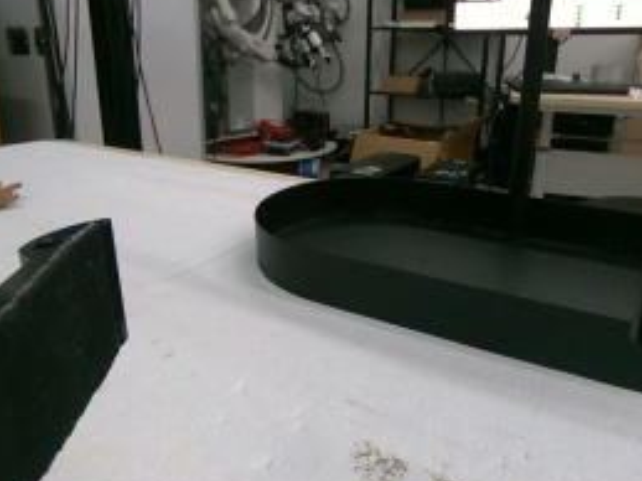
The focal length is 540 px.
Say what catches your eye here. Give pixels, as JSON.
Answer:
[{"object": "tray", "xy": [487, 276]}]

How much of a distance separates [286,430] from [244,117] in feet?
11.020

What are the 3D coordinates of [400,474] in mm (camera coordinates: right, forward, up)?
(26, 179, -76)

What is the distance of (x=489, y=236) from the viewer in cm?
37.4

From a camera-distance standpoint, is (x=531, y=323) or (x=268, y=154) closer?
(x=531, y=323)

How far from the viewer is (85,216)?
1.386ft

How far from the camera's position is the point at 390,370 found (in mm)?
233

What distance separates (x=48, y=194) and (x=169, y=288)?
0.804ft

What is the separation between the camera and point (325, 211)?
0.409 meters

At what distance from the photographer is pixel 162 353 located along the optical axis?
9.60 inches

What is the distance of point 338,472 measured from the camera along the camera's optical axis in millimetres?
180

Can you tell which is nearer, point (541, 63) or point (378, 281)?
point (378, 281)

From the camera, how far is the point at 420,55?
3320 millimetres

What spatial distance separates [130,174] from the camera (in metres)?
0.544

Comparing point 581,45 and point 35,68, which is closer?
point 35,68

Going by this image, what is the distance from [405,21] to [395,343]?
10.426ft

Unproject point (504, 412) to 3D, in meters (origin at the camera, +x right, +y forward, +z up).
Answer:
(0.070, 0.207, -0.065)

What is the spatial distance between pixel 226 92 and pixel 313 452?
11.271ft
